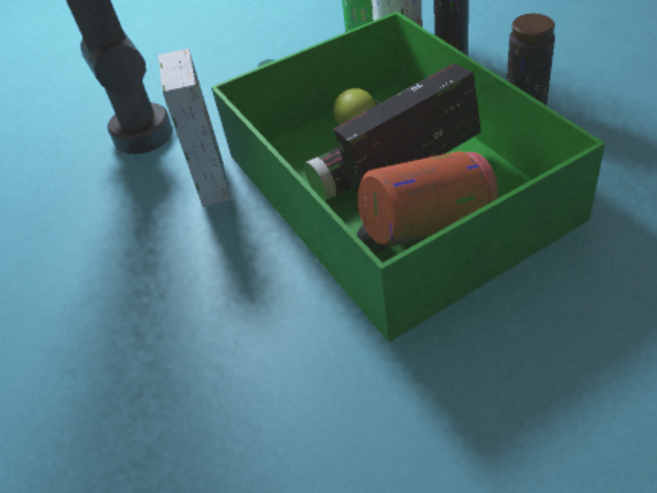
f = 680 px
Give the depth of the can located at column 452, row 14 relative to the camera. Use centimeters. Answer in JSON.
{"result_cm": 98.1}
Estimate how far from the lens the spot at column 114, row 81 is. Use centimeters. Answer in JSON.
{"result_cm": 92.8}
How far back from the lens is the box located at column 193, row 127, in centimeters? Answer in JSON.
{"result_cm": 82.7}
